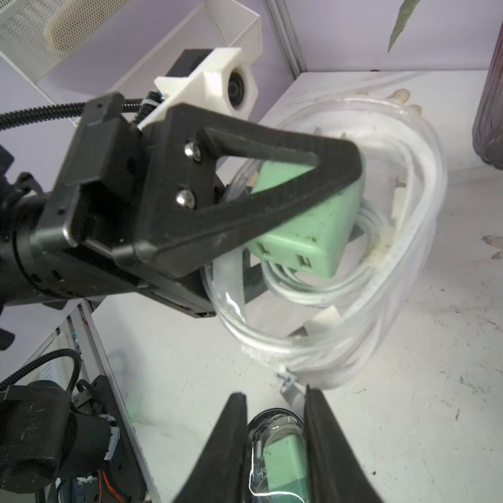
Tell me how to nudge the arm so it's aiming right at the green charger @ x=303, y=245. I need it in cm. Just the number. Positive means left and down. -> (-1.0, -4.4)
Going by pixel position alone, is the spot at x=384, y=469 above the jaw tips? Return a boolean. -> false
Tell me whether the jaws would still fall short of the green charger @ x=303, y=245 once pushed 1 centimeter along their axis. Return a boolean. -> true
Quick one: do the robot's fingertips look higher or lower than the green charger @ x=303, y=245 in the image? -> lower
